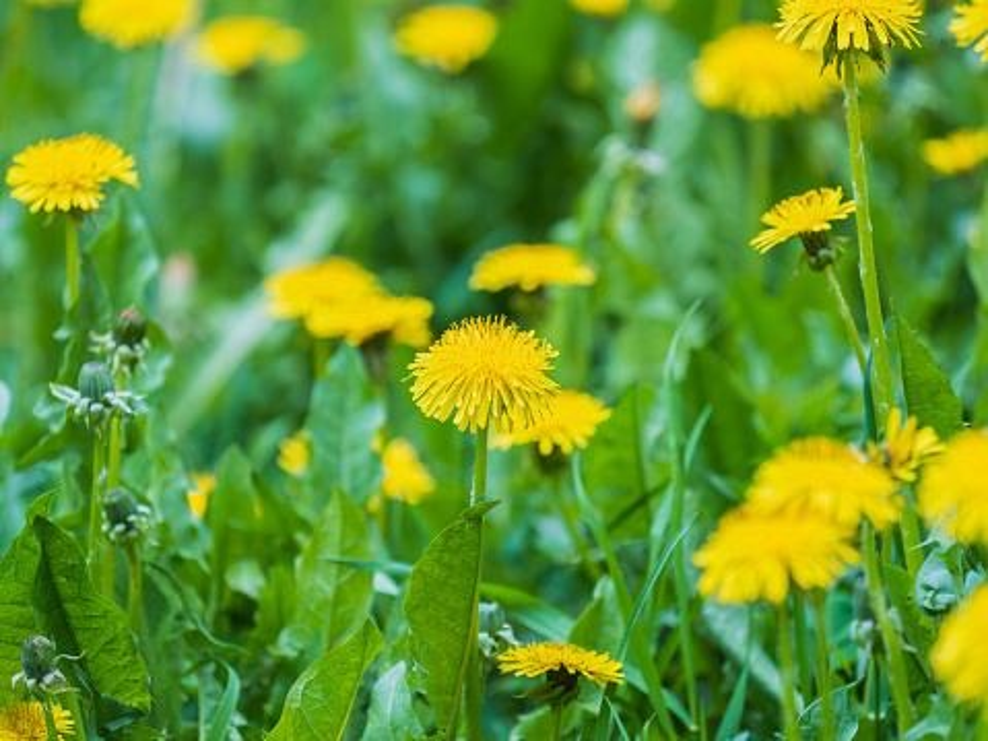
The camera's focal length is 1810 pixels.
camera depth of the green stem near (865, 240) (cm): 52.3
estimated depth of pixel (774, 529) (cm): 44.9
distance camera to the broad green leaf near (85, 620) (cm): 54.6
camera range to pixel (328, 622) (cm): 61.5
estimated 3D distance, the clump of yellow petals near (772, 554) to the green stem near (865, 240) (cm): 12.1
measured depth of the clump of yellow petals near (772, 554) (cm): 44.3
